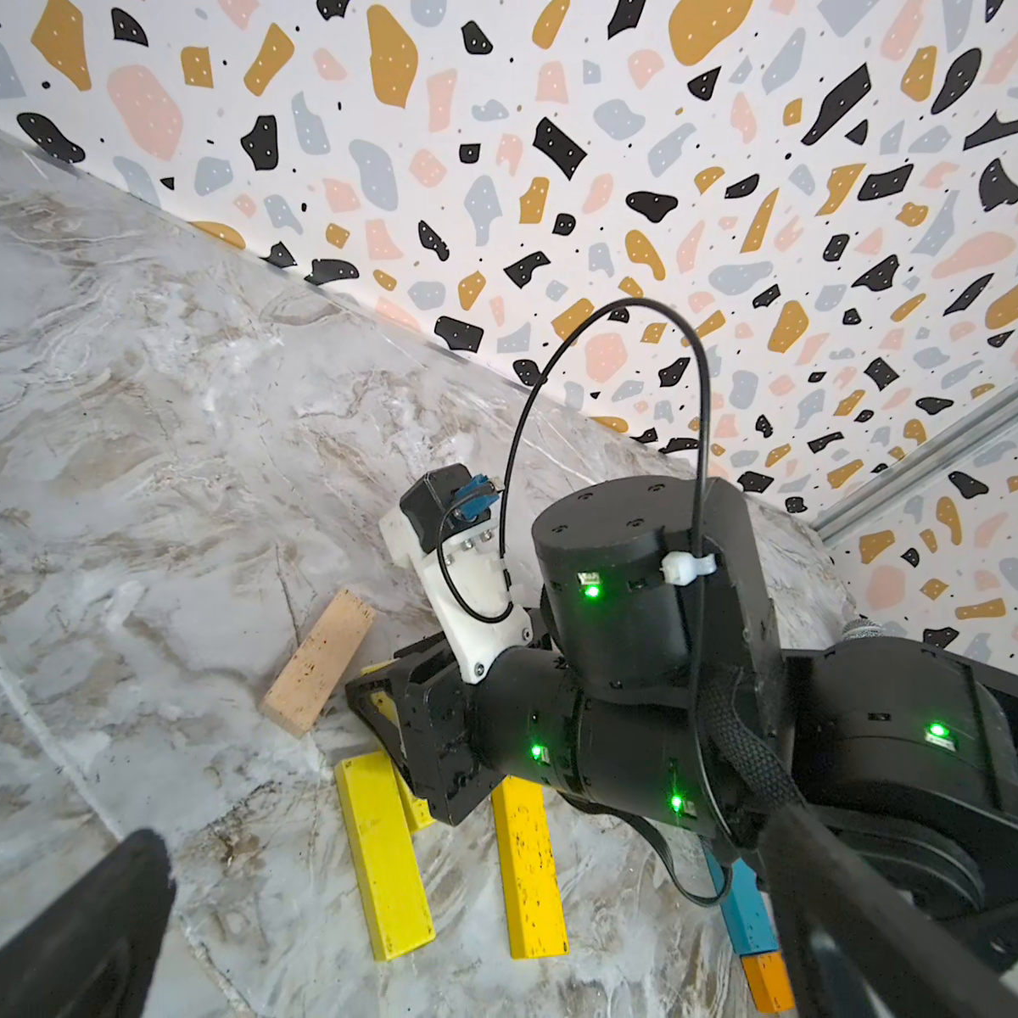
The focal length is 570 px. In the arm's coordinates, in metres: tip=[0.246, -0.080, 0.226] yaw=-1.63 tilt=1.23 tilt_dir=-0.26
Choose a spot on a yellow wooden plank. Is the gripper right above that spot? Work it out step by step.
Yellow wooden plank: at (373, 811)
Spot straight below the gripper: (191, 974)
Offset right in the picture ~ 0.070 m
Offset up in the picture ~ 0.066 m
Picture right, in the arm's axes = (cos(yaw), sin(yaw)) = (cos(-1.63), sin(-1.63)) = (-0.059, -0.998)
Picture up, in the arm's axes = (-sin(yaw), cos(yaw)) = (0.998, -0.059)
Move = offset right * picture right + offset up * picture up = 0.070 * (-0.059, -0.998) + 0.066 * (0.998, -0.059) = (0.062, -0.074) m
Target = tip + move = (0.246, -0.080) + (0.062, -0.074) = (0.308, -0.154) m
Distance to move = sqrt(0.062**2 + (-0.074)**2) = 0.097 m
Lined up (within 0.02 m)? 0.097 >= 0.02, so no
